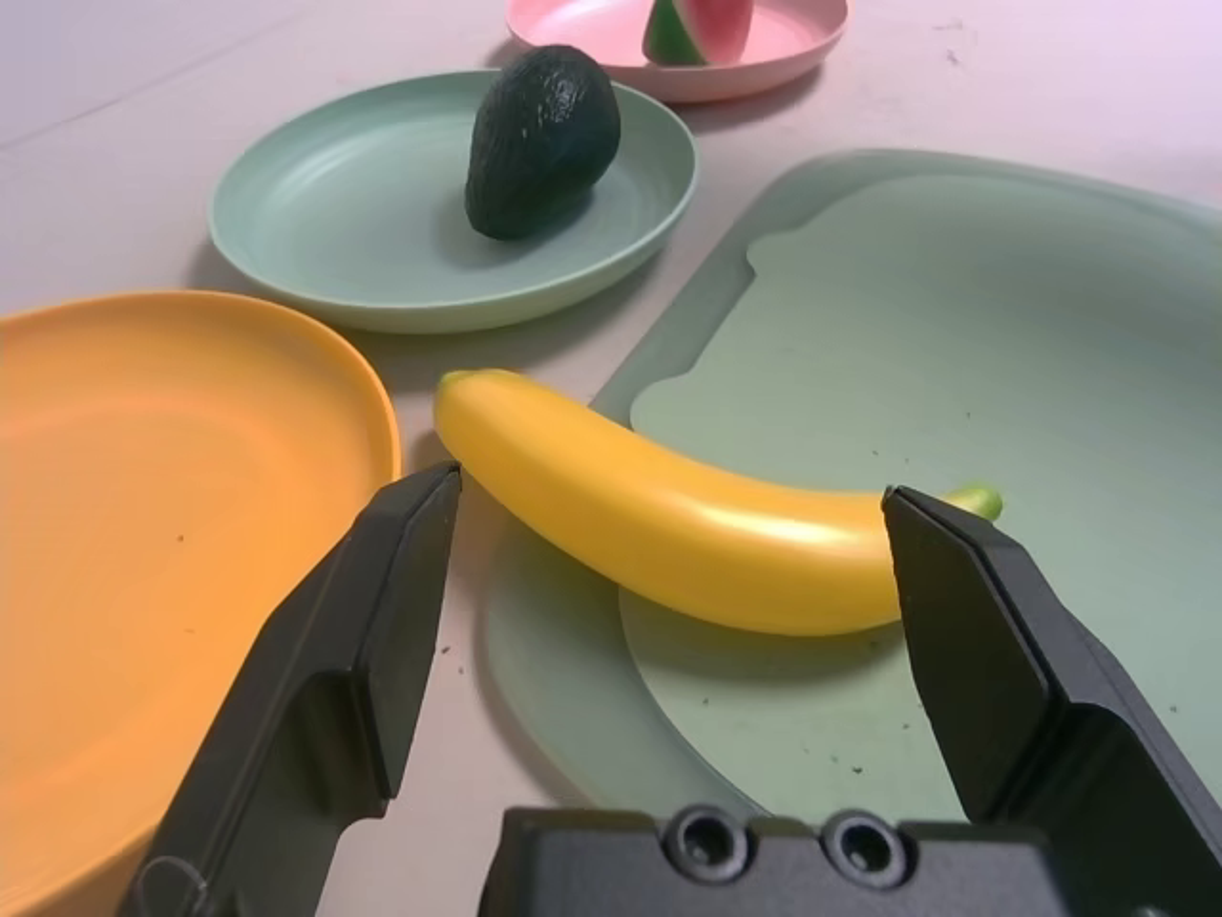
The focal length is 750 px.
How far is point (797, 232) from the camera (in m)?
0.304
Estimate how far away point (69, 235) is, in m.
0.340
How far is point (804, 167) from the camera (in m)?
0.339
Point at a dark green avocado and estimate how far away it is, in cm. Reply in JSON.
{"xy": [545, 142], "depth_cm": 28.3}
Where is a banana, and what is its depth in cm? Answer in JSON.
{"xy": [739, 553], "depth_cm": 17.0}
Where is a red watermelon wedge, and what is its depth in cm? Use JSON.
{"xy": [690, 33], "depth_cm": 38.4}
